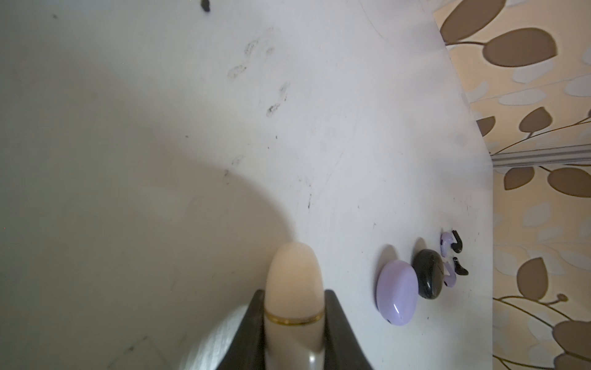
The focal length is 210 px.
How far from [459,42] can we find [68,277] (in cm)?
54.2

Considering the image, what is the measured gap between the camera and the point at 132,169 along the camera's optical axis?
0.242 feet

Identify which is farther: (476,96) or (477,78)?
(476,96)

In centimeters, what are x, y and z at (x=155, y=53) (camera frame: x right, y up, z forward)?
(-5.4, 4.7, 7.9)

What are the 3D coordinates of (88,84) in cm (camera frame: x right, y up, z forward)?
(-6.8, 3.1, 6.7)

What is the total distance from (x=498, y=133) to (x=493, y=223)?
0.901 feet

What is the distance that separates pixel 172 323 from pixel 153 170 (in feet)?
0.184

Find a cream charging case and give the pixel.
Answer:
[293,272]

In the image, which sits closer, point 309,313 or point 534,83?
point 309,313

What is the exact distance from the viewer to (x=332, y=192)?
0.144 metres

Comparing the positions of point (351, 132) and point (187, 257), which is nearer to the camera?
point (187, 257)

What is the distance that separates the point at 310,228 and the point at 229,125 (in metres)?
0.073

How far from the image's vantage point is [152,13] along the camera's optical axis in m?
0.079

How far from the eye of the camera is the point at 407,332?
0.214 meters

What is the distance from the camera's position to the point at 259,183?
107mm

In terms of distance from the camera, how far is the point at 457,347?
1.077 ft

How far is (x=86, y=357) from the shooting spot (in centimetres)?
6.5

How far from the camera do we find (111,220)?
0.229 feet
